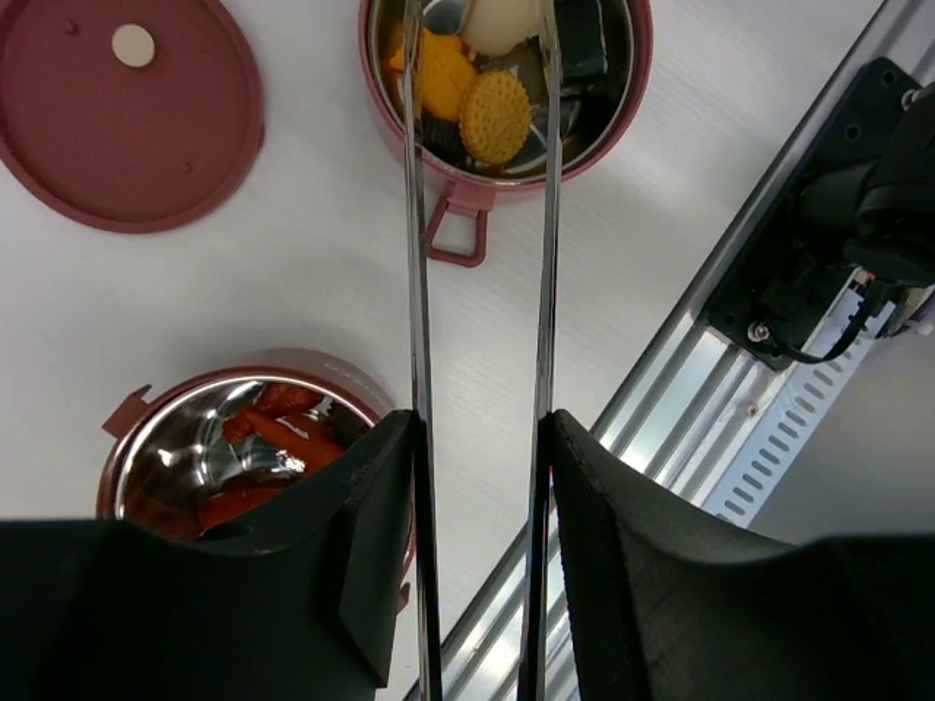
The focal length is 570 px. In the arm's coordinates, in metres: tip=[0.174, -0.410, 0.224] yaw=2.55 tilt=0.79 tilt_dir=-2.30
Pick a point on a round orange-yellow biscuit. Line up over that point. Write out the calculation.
Round orange-yellow biscuit: at (494, 108)
Where the gripper would land: (439, 351)
Error right in the picture ≈ 0.029 m
Error up in the picture ≈ 0.135 m
Picture right, in the arm's axes = (cos(yaw), sin(yaw)) = (cos(2.55), sin(2.55)) = (-0.830, 0.558)
Picture up, in the arm's axes = (-sin(yaw), cos(yaw)) = (-0.558, -0.830)
Move = error right * picture right + error up * picture up = 0.029 * (-0.830, 0.558) + 0.135 * (-0.558, -0.830) = (-0.099, -0.096) m
Goal = tip + move = (0.174, -0.410) + (-0.099, -0.096) = (0.075, -0.506) m
Length of the move = sqrt((-0.099)^2 + (-0.096)^2) = 0.138 m
Already lined up (within 0.02 m)? 0.138 >= 0.02, so no
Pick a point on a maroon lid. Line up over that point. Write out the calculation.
Maroon lid: at (132, 149)
Where the gripper would land: (439, 351)
Error right in the picture ≈ -0.171 m
Error up in the picture ≈ 0.118 m
Picture right, in the arm's axes = (cos(yaw), sin(yaw)) = (cos(2.55), sin(2.55)) = (-0.830, 0.558)
Picture up, in the arm's axes = (-sin(yaw), cos(yaw)) = (-0.558, -0.830)
Move = error right * picture right + error up * picture up = -0.171 * (-0.830, 0.558) + 0.118 * (-0.558, -0.830) = (0.076, -0.193) m
Goal = tip + move = (0.174, -0.410) + (0.076, -0.193) = (0.250, -0.603) m
Length of the move = sqrt(0.076^2 + (-0.193)^2) = 0.207 m
Already lined up (within 0.02 m)? 0.207 >= 0.02, so no
